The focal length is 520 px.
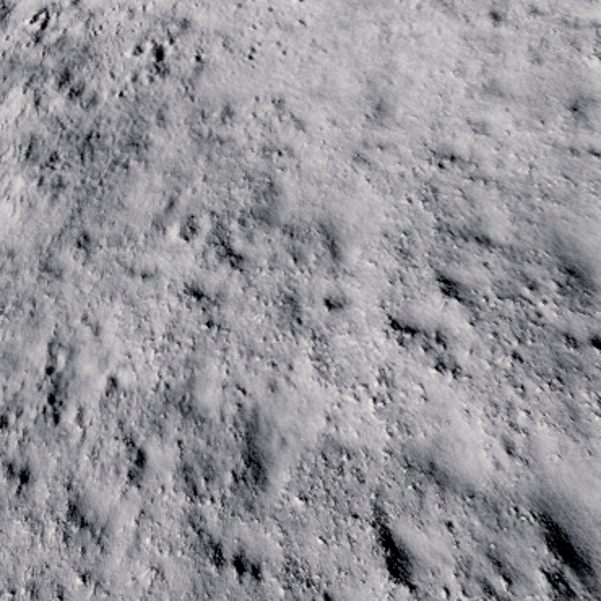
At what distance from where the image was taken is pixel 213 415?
8.74 metres

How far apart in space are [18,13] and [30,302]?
1703 centimetres

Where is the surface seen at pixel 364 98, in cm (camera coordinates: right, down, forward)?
(156, -496, 1218)

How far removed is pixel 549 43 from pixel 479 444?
31.4ft

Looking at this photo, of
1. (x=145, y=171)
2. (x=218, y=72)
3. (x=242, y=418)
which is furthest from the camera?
(x=218, y=72)

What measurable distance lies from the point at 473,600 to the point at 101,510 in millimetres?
5263

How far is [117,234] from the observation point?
38.5 feet

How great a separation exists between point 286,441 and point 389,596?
236 cm

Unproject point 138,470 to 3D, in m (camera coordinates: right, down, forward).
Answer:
(-2.54, 2.59, 8.49)

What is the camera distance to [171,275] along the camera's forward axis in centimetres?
1062

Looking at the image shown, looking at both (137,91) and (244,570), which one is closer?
(244,570)

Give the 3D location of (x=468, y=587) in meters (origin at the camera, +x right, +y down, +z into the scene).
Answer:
(1.92, 3.24, 6.61)

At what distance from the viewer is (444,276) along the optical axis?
9.02 meters

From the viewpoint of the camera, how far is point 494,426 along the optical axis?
7.53 metres

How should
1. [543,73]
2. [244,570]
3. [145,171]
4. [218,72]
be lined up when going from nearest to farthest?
[244,570] → [543,73] → [145,171] → [218,72]

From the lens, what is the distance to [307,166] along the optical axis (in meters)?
11.4

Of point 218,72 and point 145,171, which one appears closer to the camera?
point 145,171

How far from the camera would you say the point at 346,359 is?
28.4 feet

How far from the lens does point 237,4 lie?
636 inches

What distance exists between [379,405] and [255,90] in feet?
30.5

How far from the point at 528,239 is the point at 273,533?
20.3ft

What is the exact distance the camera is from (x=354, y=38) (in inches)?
534

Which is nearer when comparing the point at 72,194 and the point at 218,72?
the point at 72,194
